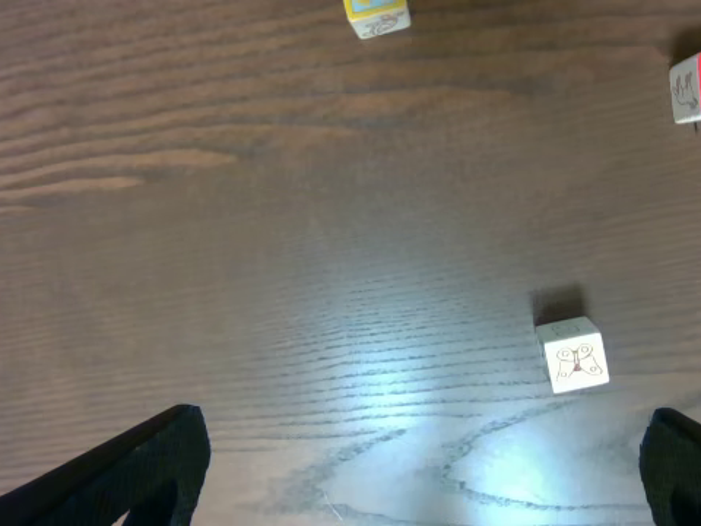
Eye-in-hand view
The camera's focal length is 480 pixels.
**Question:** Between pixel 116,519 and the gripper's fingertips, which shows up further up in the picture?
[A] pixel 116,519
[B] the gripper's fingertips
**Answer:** B

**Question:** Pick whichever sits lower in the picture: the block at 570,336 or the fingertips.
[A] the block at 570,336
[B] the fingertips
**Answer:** B

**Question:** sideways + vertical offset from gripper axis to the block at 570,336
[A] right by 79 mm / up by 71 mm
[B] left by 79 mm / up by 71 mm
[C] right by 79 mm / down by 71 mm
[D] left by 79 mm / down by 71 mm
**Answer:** C

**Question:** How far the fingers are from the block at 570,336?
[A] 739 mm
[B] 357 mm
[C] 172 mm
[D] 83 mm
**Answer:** C

